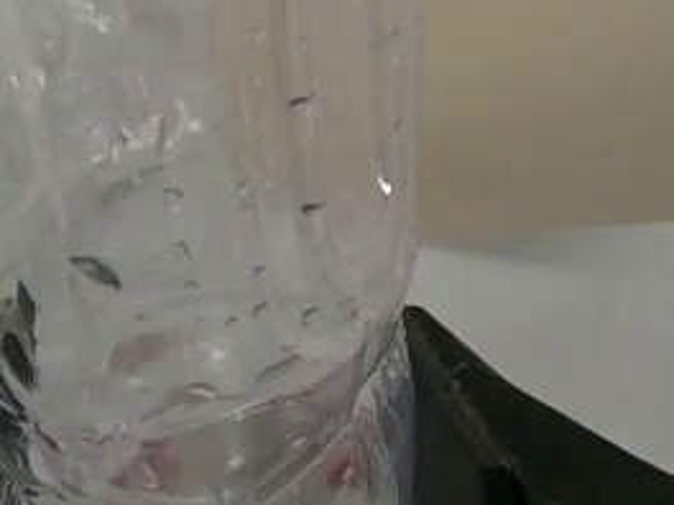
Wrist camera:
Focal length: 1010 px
Compared with the spot at (575, 87), is the spot at (524, 179) farther from the camera? Yes or no? -> yes
Of the two, the spot at (432, 54) and the spot at (591, 279), which is closest to the camera? -> The spot at (432, 54) is closer to the camera.
Please verify whether the lens is less than 22 cm from the spot at (471, 67). Yes or no? -> no
How distant is the spot at (524, 179) from the spot at (591, 279)? -> My estimate is 35.3 cm.
